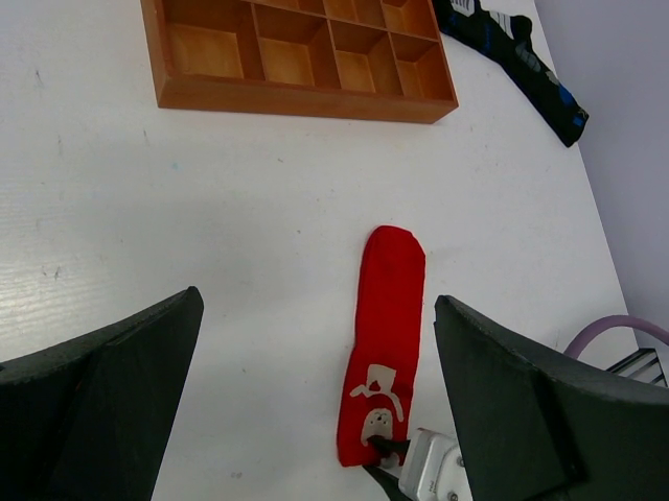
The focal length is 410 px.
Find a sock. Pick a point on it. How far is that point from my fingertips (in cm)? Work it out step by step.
Where the fingertips would meet: at (316, 301), depth ≈ 14.9 cm
Sock: at (377, 394), depth ≈ 41.4 cm
Ahead = object depth - fingertip depth = 41.4 - 14.9 = 26.5 cm
Right of the fingertips ≈ 5.1 cm
Down from the fingertips ≈ 12.5 cm
Total distance = √(ahead² + right² + down²) = √(26.5² + 5.1² + 12.5²) = 29.7 cm
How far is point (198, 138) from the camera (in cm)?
37.8
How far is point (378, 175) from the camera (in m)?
0.479
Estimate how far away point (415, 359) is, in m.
0.444
